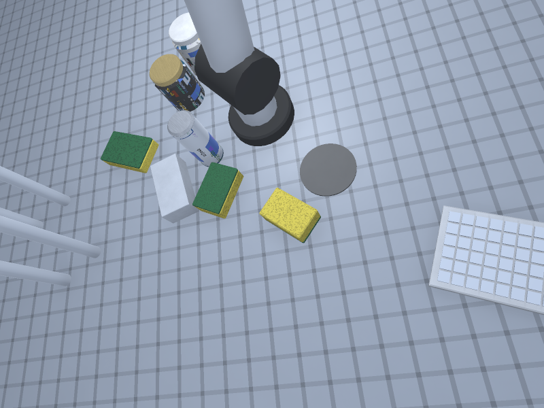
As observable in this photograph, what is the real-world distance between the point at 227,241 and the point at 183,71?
1.169 ft

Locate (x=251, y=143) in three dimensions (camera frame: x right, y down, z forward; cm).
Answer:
(-4.1, -12.0, 73.2)

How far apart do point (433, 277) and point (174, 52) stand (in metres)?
0.770

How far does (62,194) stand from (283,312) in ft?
1.870

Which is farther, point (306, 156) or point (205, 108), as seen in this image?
point (205, 108)

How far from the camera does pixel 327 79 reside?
745 millimetres

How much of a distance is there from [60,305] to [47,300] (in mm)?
38

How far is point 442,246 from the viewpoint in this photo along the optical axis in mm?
563

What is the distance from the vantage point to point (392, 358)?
0.545m

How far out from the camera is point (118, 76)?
3.074ft

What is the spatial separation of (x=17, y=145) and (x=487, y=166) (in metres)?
1.088

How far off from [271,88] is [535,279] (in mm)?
491

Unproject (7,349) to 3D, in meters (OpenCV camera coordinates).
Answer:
(-0.543, 0.300, 0.754)

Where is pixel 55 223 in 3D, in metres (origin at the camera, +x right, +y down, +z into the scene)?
(-0.491, 0.044, 0.833)

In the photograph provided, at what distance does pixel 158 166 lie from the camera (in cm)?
74.4

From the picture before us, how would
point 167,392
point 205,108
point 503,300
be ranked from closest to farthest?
point 503,300
point 167,392
point 205,108

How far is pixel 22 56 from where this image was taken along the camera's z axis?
1096 mm

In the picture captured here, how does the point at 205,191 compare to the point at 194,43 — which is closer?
the point at 205,191

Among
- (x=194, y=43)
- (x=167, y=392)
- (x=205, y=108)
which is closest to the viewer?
(x=167, y=392)

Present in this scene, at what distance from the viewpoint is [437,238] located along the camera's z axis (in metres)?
0.573

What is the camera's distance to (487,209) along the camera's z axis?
0.575 meters

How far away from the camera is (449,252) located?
55.5 cm

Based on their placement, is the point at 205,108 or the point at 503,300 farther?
the point at 205,108
